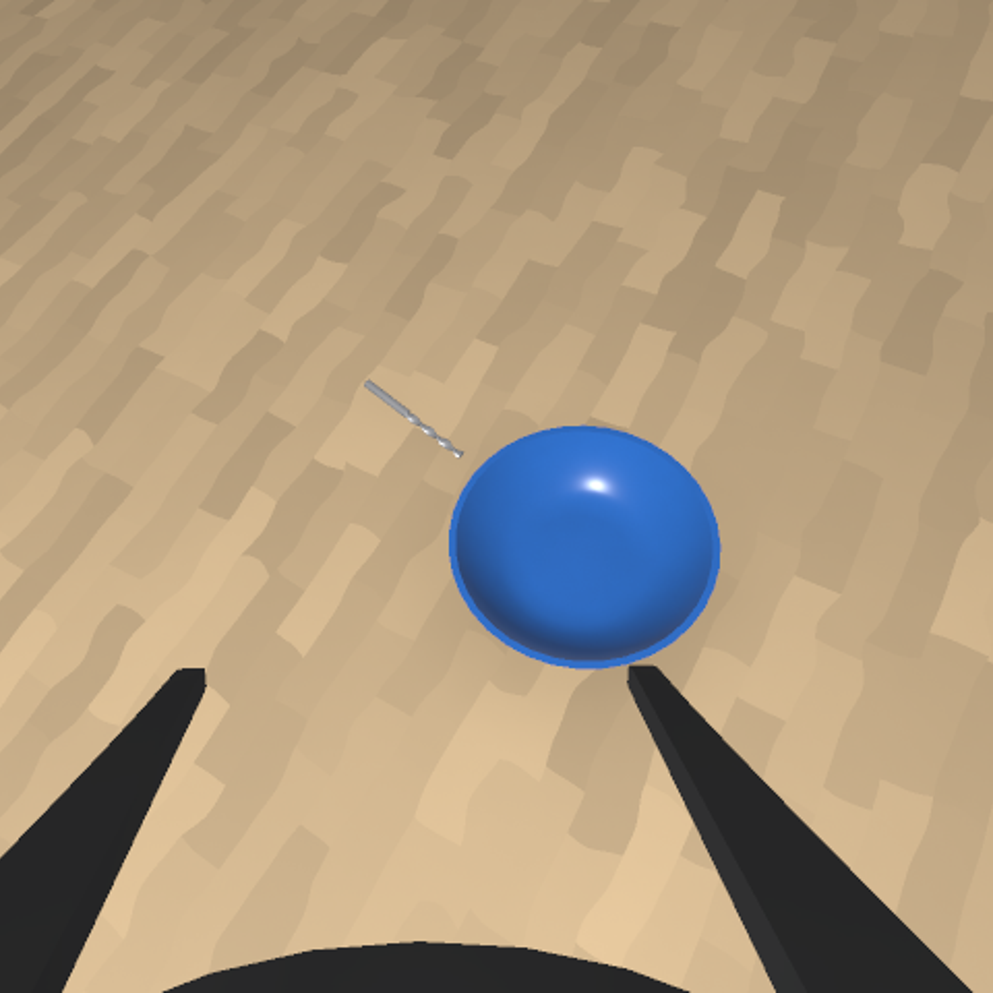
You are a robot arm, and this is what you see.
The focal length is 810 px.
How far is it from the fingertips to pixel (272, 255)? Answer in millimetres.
372 millimetres
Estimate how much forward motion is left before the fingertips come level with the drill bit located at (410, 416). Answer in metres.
0.259 metres
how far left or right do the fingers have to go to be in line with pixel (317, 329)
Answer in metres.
Left 0.053 metres
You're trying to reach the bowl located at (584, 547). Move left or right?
Right
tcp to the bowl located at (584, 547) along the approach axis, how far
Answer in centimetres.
19.7 centimetres
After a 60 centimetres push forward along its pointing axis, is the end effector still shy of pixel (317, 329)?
Nope
